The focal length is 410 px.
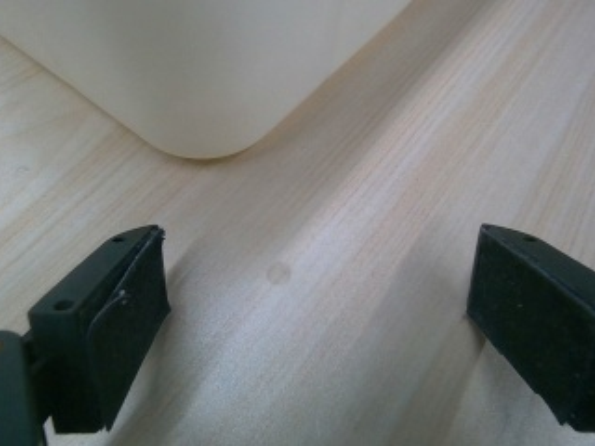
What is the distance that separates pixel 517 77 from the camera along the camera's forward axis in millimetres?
150

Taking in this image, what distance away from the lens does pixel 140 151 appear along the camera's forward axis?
4.89 inches

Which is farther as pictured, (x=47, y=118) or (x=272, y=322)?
(x=47, y=118)

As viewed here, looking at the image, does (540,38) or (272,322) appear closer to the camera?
(272,322)

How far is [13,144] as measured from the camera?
12.3 cm

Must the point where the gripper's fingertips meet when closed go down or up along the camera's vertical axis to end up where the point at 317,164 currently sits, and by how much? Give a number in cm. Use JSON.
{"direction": "up", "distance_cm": 2.6}

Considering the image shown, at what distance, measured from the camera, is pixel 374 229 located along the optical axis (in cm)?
11.5

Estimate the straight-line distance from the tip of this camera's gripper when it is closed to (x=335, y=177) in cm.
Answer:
2.4

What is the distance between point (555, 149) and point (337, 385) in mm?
104

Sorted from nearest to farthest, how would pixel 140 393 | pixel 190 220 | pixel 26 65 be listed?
pixel 140 393 → pixel 190 220 → pixel 26 65

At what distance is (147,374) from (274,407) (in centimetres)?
3.1

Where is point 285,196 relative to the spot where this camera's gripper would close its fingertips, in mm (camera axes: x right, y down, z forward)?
(-8, -15, 5)

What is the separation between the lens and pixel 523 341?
0.073 m

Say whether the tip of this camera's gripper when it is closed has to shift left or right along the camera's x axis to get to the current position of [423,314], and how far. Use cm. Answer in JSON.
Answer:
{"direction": "right", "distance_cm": 2.7}

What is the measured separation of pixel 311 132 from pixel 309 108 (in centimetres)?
1.1

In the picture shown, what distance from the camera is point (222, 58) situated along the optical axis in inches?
3.65

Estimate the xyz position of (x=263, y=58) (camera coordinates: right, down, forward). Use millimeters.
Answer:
(-9, -41, 101)

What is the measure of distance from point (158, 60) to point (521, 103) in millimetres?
121

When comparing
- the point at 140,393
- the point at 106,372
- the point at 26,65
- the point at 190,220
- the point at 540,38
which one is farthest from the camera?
the point at 540,38

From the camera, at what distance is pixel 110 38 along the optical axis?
89 mm

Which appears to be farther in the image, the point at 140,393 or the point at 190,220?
the point at 190,220

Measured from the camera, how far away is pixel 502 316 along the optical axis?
0.078 meters

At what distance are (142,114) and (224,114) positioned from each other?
2.4 cm

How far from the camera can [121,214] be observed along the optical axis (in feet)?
0.371

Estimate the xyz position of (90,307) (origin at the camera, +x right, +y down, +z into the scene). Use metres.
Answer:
(-0.032, 0.013, 0.061)

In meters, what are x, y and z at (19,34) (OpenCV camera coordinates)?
(-0.092, -0.063, 0.128)

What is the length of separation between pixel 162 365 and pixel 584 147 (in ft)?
0.472
